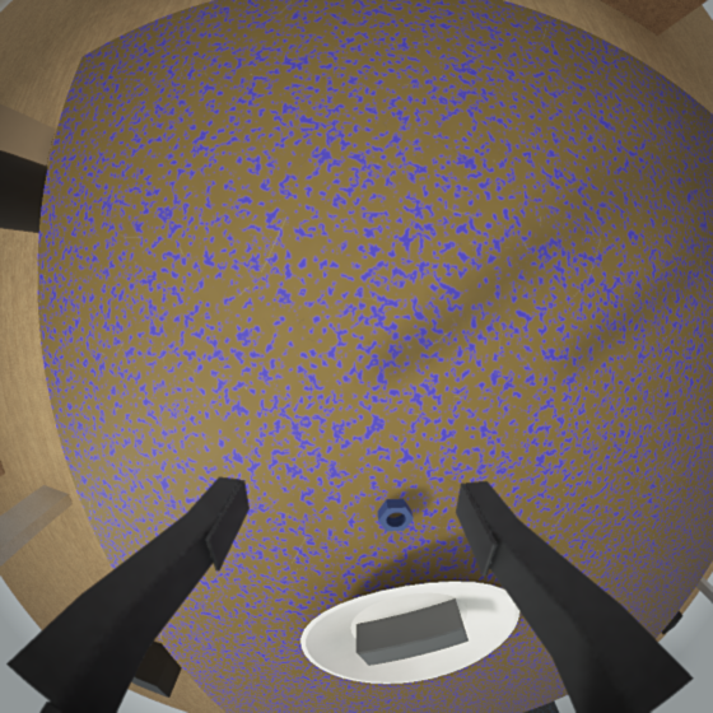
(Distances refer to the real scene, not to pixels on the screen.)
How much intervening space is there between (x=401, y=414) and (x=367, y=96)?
0.519ft

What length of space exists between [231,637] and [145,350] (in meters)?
0.247

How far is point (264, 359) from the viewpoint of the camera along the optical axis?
144 mm

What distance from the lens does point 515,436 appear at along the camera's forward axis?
0.152 meters

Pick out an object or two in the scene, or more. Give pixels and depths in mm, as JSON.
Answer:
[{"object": "nut", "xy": [395, 521], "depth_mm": 156}, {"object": "plate", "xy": [476, 609], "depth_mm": 169}, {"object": "block", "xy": [410, 634], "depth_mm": 151}]

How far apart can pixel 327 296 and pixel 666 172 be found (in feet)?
0.834

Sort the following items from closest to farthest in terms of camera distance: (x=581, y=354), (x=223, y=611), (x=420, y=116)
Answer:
(x=420, y=116) < (x=581, y=354) < (x=223, y=611)

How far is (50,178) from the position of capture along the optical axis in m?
0.121

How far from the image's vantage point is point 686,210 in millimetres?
127

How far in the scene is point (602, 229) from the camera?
13.3cm

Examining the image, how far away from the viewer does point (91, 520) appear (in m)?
0.165

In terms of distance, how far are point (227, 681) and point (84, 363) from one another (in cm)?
37.2

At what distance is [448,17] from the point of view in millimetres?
109

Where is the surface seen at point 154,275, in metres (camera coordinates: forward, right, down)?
(0.136, -0.101, -0.041)

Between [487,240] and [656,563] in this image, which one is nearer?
[487,240]

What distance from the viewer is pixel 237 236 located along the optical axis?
0.439 ft

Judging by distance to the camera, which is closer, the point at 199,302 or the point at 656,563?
the point at 199,302

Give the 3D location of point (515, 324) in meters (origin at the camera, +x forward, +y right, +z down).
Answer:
(0.142, 0.076, -0.016)
